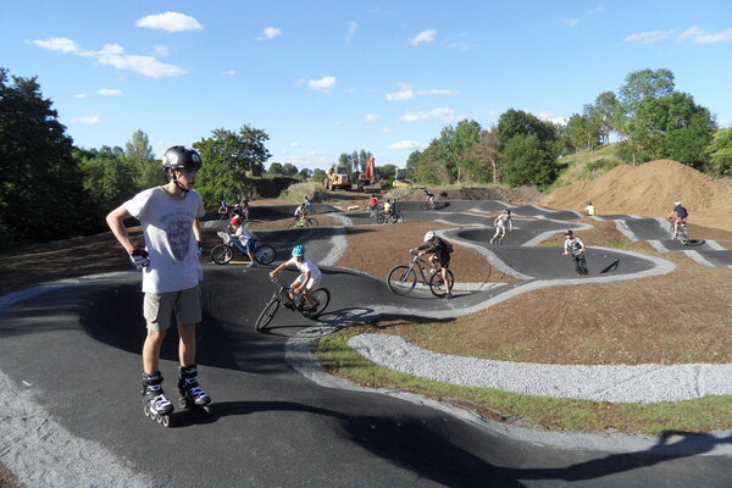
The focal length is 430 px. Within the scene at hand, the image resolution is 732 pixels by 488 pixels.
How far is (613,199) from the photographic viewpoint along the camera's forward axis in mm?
49344

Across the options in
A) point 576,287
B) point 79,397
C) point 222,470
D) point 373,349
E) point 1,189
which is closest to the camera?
point 222,470

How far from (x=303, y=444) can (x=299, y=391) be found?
153 centimetres

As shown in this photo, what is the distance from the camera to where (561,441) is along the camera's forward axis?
21.0ft

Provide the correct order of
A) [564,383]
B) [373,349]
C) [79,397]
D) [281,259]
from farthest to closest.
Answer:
[281,259] → [373,349] → [564,383] → [79,397]

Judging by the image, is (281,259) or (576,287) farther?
(281,259)

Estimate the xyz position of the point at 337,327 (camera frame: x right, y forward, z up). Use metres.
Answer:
(-0.80, 12.16, -2.34)

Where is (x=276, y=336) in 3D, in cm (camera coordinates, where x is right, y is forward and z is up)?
(-239, 1157, -246)

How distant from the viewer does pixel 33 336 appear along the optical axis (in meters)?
7.43

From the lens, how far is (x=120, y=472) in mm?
3713

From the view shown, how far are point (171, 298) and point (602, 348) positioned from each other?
944 centimetres

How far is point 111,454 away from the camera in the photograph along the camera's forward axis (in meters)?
3.94

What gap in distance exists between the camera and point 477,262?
2045 cm

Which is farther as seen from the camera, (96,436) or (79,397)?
(79,397)

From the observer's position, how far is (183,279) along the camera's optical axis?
425 centimetres

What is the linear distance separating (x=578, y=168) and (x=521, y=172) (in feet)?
28.8

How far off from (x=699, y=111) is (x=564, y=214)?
153 feet

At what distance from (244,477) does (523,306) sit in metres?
10.2

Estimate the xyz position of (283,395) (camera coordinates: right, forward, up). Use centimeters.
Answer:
(-102, 538, -188)

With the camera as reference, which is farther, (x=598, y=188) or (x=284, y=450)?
(x=598, y=188)

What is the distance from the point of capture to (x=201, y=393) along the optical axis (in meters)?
4.49

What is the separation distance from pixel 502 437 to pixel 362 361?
436 centimetres

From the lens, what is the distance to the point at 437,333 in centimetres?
1184
